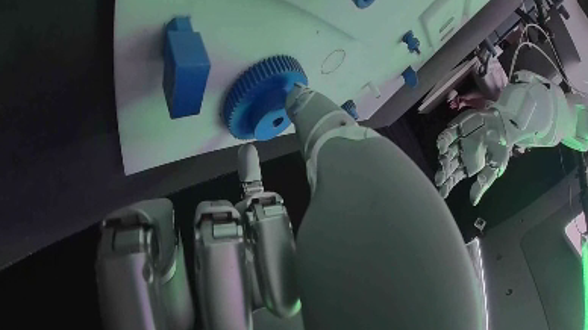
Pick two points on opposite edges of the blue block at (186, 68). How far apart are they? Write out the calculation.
Physical span ≈ 3.2 cm
Edge pixels: (186, 15), (186, 115)
Apparent span = 115 - 15 = 100 px
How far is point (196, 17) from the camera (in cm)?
6.4
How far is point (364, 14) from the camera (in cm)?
10.5
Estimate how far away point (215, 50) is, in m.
0.083
